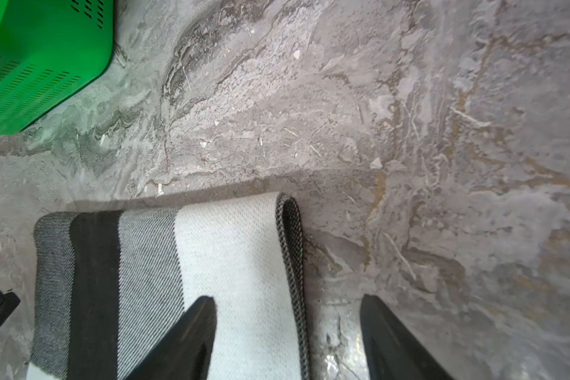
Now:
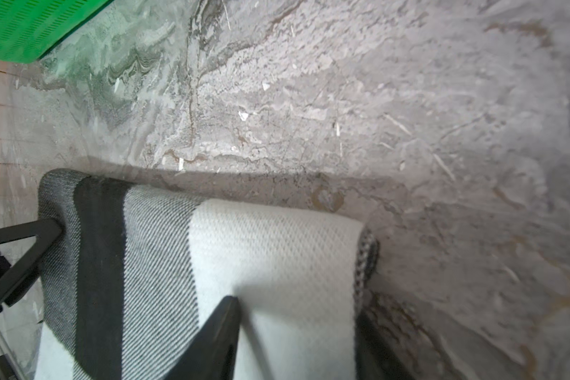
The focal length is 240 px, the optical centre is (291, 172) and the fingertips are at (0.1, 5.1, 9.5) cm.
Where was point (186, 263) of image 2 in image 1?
[173, 251]
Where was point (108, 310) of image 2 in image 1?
[103, 320]
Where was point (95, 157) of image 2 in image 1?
[82, 201]
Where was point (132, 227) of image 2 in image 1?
[127, 239]
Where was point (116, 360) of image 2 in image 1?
[111, 360]
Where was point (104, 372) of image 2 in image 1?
[99, 377]
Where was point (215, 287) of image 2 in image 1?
[194, 261]
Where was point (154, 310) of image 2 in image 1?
[146, 301]
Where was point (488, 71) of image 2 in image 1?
[327, 98]
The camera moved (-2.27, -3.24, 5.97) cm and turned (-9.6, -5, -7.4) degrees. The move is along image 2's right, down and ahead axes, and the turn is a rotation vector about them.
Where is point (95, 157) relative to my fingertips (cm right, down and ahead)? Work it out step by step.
Match in image 1: (82, 201)
Lens distortion: small
With the camera's turn undone = (82, 201) rotated by (9.6, 5, 7.4) degrees = (116, 136)
Parallax in x = 116 - 95 = 21 px
Pixels from centre = 116 - 291 = -175 px
Depth = (focal length · move right - pixels from centre · move ahead) / parallax = (240 · (-2.27) - (-175) · 5.97) / 21 = (-544.8 - (-1044.75)) / 21 = 499.95 / 21 = 23.8 cm
Right of the camera = (x - centre x) · depth / focal length = (95 - 291) · 23.8 / 240 = -19.4 cm
Down from the camera = (y - centre y) · depth / focal length = (157 - 172) · 23.8 / 240 = -1.5 cm
Offset = (right, down, depth) - fingertips = (-19.4, -1.5, 23.8) - (0.1, 5.1, 9.5) = (-19.5, -6.6, 14.3) cm
Is that point where the fingertips would close? no
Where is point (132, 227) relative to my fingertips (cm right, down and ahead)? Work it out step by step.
Match in image 1: (127, 239)
Lens distortion: small
With the camera's turn undone = (127, 239) rotated by (9.6, 5, 7.4) degrees = (155, 176)
Parallax in y = 176 - 227 = -51 px
Pixels from centre = 176 - 172 = 4 px
Depth = (focal length · move down - pixels from centre · move ahead) / parallax = (240 · (-3.24) - 4 · 5.97) / (-51) = (-777.6 - 23.88) / (-51) = -801.48 / (-51) = 15.7 cm
Right of the camera ≈ -10.4 cm
Down from the camera ≈ 3.4 cm
Offset = (right, down, depth) - fingertips = (-10.4, 3.4, 15.7) - (0.1, 5.1, 9.5) = (-10.5, -1.7, 6.2) cm
Is that point where the fingertips would close? no
